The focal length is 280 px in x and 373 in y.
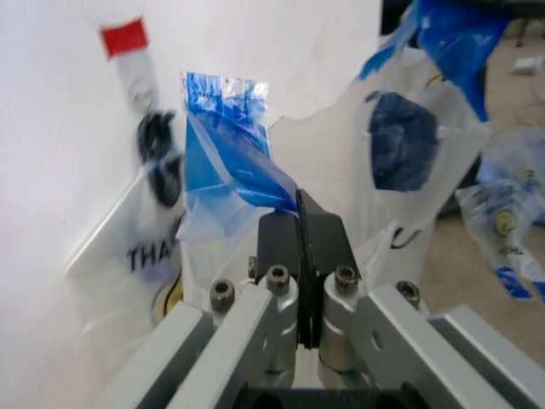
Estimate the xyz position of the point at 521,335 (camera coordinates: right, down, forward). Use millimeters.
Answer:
(692, 263, 758)

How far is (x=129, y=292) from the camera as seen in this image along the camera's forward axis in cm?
38.4

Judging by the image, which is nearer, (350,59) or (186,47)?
(186,47)

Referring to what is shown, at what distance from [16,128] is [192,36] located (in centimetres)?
21.5

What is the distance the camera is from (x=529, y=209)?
3.181 feet

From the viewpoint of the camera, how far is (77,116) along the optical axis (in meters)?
0.321

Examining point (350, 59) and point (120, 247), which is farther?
point (350, 59)

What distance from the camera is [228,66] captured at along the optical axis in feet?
1.373

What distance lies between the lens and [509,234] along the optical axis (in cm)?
94.4

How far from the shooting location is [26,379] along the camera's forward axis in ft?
1.174

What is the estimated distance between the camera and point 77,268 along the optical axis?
35.0cm

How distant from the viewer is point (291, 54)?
48.4cm

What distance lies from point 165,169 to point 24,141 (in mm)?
147

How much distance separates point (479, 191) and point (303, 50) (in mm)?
957

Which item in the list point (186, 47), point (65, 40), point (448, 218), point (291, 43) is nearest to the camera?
point (65, 40)

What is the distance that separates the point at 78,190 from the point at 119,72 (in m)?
0.119

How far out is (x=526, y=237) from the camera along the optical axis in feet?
3.099

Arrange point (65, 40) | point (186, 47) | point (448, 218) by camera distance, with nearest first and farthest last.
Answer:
point (65, 40), point (186, 47), point (448, 218)

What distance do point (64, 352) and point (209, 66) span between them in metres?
0.358

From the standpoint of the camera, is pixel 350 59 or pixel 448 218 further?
pixel 448 218

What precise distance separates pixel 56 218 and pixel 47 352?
14.1 cm

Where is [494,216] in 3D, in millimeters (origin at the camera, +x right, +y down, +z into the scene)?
(822, 26, 1006)

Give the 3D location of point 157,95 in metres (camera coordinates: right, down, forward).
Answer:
(-0.149, -0.111, 0.367)
